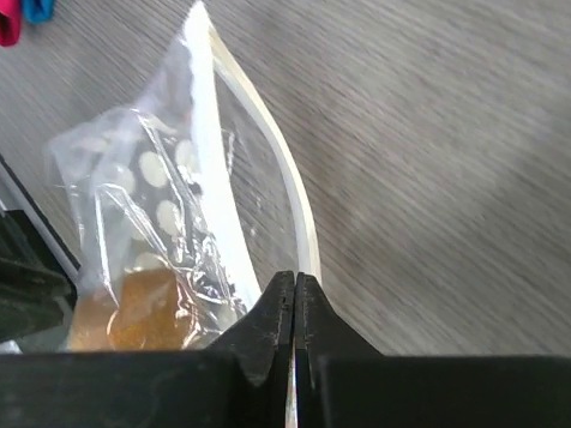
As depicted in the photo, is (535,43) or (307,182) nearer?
(535,43)

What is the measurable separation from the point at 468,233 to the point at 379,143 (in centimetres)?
4.2

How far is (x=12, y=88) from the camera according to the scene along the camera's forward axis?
0.35 meters

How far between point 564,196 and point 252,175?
116 mm

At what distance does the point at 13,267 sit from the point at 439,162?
19.6 cm

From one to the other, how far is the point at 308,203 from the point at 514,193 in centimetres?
7.5

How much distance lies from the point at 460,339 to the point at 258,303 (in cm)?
7.5

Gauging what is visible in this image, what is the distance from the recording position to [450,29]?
0.14 meters

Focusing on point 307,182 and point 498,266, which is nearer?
point 498,266

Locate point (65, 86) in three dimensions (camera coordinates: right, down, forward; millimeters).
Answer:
(-136, -79, 297)

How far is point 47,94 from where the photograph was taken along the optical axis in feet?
1.03

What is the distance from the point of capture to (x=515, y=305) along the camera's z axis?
5.30 inches

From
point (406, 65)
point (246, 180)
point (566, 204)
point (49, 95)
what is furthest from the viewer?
point (49, 95)

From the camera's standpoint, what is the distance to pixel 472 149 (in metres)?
0.14

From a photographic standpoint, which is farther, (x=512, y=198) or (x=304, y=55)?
(x=304, y=55)

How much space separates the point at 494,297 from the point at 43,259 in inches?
12.73

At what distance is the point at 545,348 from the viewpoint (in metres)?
0.13

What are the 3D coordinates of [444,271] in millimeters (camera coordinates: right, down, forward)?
(51, 18, 148)

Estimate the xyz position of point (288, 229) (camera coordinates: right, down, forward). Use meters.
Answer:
(0.001, 0.006, 0.189)

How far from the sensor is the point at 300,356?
3.16 inches

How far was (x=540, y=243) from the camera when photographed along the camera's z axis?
0.420ft

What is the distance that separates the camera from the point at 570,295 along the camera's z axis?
12.4cm

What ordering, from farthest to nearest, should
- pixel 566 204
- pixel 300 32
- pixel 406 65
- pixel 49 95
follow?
pixel 49 95 → pixel 300 32 → pixel 406 65 → pixel 566 204
